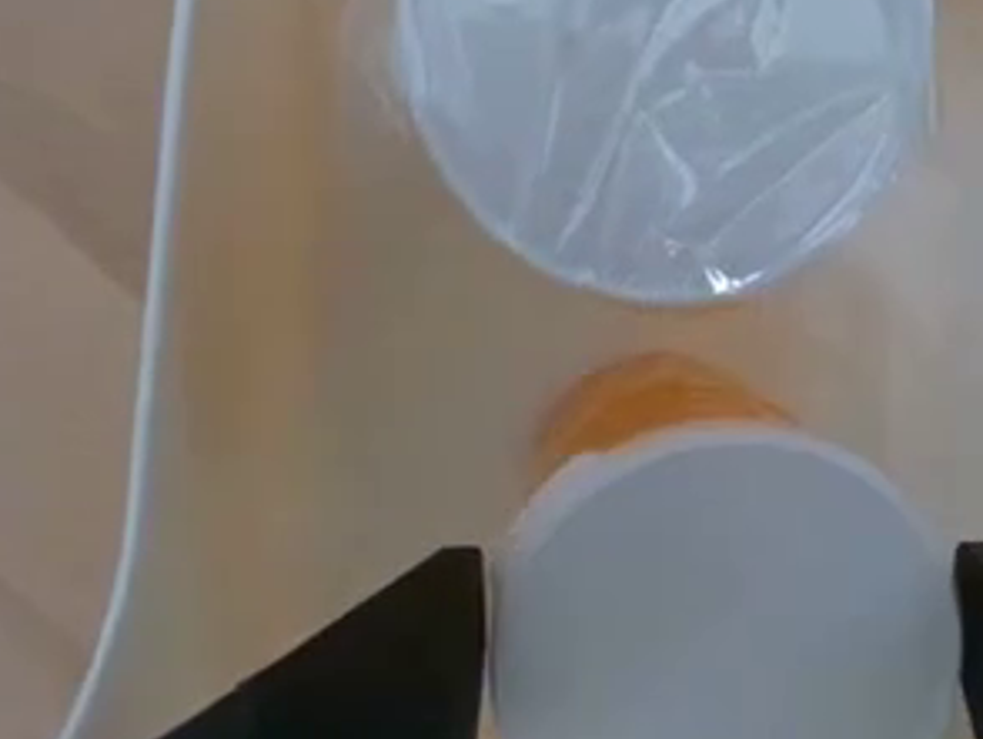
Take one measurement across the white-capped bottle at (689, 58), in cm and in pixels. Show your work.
Real span ≈ 4.5 cm
Endpoints: (392, 58), (931, 58)
Span in pixels = 931 - 392 = 539 px
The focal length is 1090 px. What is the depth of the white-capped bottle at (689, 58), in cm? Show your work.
Distance = focal length * real span / span in pixels = 1090 * 4.5 / 539 = 9.1 cm
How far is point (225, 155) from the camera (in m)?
0.156
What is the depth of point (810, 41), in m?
0.089
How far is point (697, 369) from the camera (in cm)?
16.7
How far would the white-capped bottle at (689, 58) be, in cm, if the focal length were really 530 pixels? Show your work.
Distance = focal length * real span / span in pixels = 530 * 4.5 / 539 = 4.4 cm
